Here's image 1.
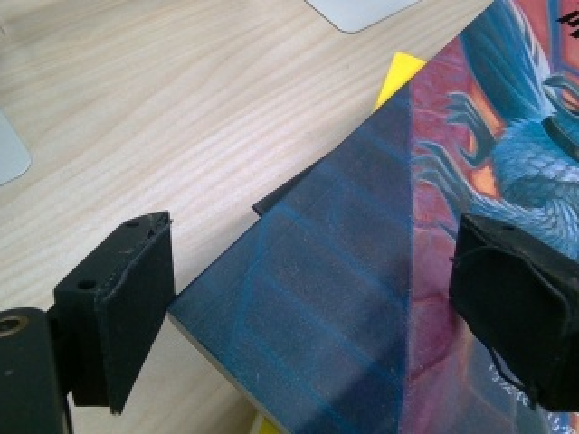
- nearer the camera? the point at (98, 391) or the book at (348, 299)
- The point at (98, 391)
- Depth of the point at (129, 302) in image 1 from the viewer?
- ~2.8 inches
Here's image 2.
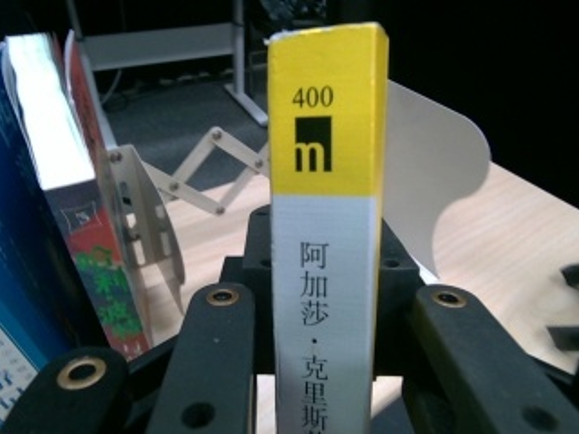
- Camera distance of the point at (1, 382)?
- ~5.4 inches
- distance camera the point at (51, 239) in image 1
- ~6.6 inches
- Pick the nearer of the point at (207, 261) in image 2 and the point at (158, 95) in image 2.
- The point at (207, 261) in image 2
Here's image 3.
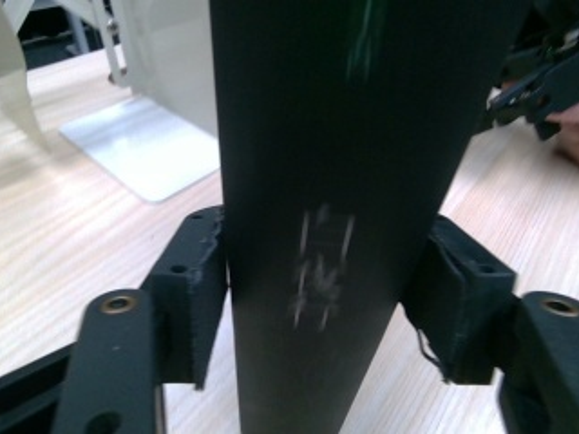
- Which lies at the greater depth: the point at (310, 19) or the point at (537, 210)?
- The point at (537, 210)
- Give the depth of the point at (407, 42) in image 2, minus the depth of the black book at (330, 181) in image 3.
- 55.0 inches
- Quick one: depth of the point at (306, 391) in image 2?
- ~2.9 inches
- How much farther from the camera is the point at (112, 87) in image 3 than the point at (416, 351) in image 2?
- 11.6 inches
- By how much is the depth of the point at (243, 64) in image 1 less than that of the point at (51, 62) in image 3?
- 60.7 inches
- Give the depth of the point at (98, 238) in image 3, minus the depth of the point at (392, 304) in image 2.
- 6.0 inches
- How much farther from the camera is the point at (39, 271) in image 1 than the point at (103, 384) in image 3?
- 4.4 inches
